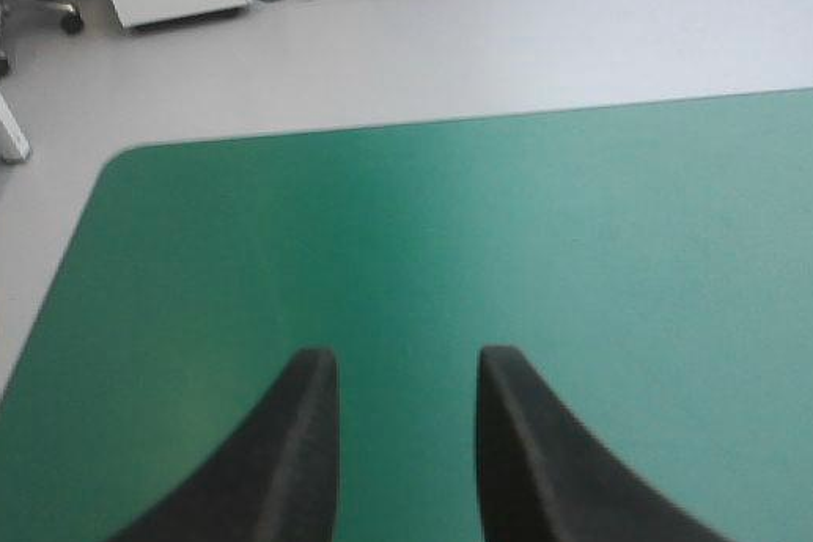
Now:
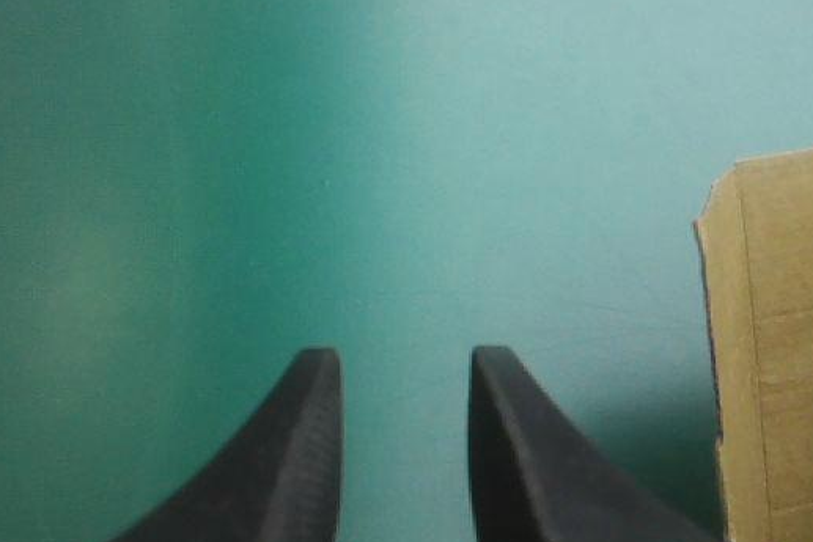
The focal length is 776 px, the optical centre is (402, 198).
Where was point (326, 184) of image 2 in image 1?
[411, 357]
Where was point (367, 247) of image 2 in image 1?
[450, 411]
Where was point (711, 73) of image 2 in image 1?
[743, 218]
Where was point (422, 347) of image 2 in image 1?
hidden
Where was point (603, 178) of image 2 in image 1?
[652, 327]
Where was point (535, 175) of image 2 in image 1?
[591, 330]
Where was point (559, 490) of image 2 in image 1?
on the gripper
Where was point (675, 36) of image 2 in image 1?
[706, 187]
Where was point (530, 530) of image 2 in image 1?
on the gripper
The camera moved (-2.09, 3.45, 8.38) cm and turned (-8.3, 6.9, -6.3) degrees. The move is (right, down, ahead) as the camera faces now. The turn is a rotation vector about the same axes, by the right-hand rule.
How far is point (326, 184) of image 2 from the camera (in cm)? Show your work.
Same point in image 1: (411, 357)
Lens distortion: small
Without the rotation = (411, 357) rotated by (8.3, -6.9, 6.3) degrees = (307, 238)
Shift in y = 238 - 184 = 54 px
Pixels from centre = 238 - 198 = 40 px
Depth = (focal length * move down - pixels from centre * move ahead) / shift = (776 * 3.45 - 40 * 8.38) / 54 = (2677.2 - 335.2) / 54 = 2342 / 54 = 43.4 cm
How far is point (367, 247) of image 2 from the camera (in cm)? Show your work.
Same point in image 1: (450, 411)
Lens distortion: small
Without the rotation = (450, 411) rotated by (8.3, -6.9, 6.3) degrees = (339, 293)
Shift in y = 293 - 247 = 46 px
Pixels from centre = 293 - 198 = 95 px
Depth = (focal length * move down - pixels from centre * move ahead) / shift = (776 * 3.45 - 95 * 8.38) / 46 = (2677.2 - 796.1) / 46 = 1881.1 / 46 = 40.9 cm
